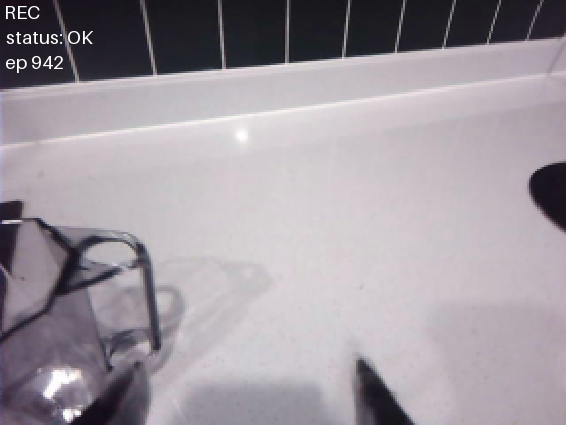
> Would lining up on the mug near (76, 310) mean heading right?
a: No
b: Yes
a: No
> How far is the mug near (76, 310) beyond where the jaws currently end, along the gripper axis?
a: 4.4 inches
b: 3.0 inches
b: 3.0 inches
